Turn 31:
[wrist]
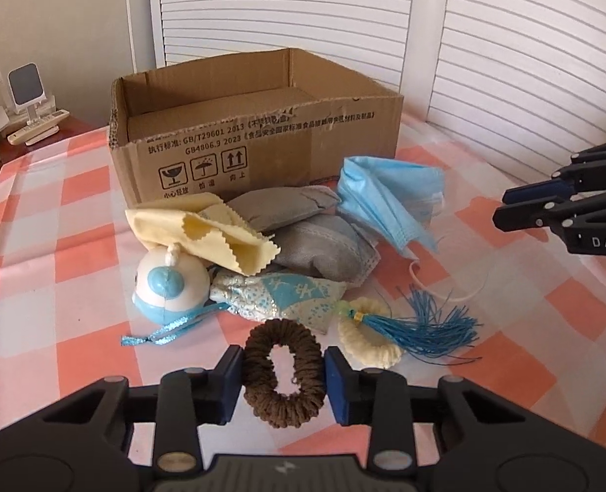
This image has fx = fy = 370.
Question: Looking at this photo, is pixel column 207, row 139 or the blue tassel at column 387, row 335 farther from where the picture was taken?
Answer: pixel column 207, row 139

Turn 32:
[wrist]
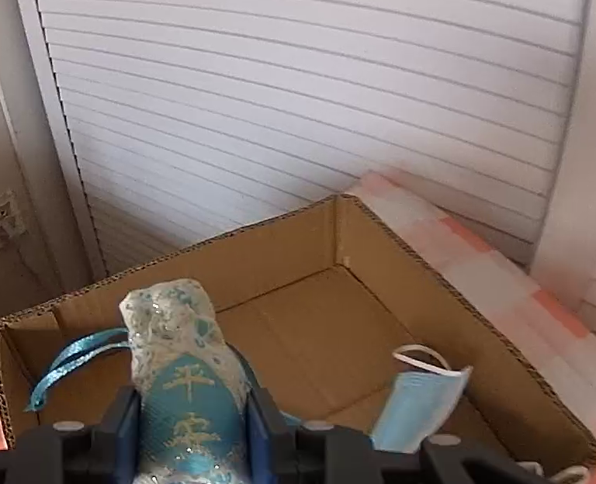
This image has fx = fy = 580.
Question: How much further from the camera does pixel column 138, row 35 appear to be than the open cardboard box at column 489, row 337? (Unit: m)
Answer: 0.352

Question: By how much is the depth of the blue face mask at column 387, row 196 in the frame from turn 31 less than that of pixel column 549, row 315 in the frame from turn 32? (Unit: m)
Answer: 0.170

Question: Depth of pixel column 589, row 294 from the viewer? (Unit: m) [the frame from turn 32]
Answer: 0.436

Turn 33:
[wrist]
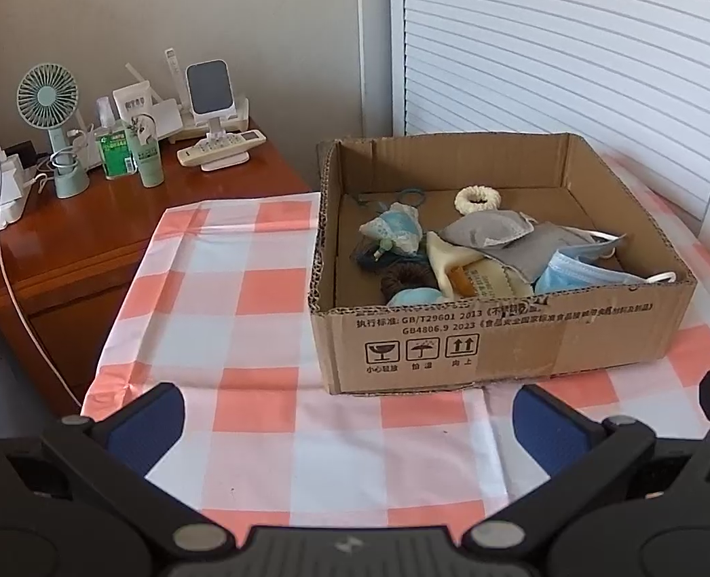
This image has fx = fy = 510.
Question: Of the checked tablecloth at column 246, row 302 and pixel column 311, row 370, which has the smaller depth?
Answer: pixel column 311, row 370

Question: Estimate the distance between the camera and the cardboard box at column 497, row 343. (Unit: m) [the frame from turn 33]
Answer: 0.303

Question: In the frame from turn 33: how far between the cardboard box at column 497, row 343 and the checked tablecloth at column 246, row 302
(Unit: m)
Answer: 0.210

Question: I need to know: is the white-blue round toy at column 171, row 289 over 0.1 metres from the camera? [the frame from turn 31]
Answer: Yep

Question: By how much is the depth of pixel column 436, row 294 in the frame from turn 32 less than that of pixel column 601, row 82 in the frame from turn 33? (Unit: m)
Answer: 0.220

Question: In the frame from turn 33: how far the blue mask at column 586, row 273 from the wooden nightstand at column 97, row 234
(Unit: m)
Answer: 0.583

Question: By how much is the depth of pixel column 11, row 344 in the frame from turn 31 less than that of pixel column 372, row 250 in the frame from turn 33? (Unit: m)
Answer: 0.211

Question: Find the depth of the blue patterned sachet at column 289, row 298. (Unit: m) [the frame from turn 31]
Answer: 0.203

